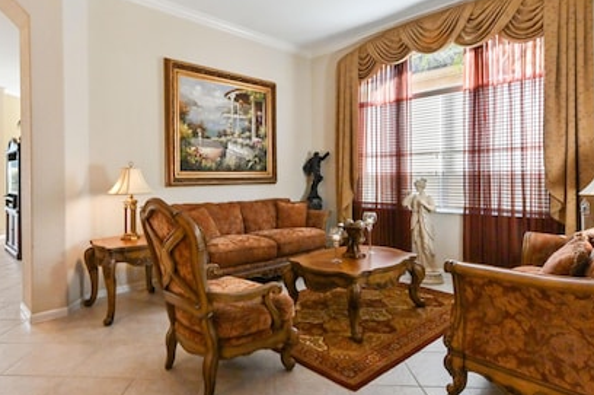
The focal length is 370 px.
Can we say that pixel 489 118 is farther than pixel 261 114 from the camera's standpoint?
No

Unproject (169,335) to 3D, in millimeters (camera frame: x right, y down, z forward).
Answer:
(-824, 871, 2287)

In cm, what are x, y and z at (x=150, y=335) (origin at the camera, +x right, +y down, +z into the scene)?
(-115, 106, 276)

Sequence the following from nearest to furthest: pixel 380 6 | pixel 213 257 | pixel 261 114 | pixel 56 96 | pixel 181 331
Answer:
pixel 181 331
pixel 56 96
pixel 213 257
pixel 380 6
pixel 261 114

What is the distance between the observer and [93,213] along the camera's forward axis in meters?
3.47

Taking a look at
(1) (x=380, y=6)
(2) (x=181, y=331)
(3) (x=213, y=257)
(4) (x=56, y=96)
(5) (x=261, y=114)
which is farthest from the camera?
(5) (x=261, y=114)

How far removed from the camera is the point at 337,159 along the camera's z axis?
5488 millimetres

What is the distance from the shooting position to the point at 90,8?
331 centimetres

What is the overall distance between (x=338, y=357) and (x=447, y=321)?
1195 millimetres

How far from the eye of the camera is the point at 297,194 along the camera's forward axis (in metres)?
5.82

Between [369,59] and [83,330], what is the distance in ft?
14.9

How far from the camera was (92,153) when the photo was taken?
340 centimetres

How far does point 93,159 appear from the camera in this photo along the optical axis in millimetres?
3420

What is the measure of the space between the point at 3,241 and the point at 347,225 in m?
6.73

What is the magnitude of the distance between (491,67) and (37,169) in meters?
4.62

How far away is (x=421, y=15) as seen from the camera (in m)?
4.56

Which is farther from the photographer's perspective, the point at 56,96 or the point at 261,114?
the point at 261,114

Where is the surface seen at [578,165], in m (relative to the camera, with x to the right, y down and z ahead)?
(2.55, -0.31, 3.72)

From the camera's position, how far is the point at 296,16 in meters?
4.50

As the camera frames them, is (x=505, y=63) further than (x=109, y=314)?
Yes

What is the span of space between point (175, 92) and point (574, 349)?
3.96m

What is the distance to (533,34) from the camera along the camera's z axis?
149 inches

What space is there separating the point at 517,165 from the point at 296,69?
10.7 ft
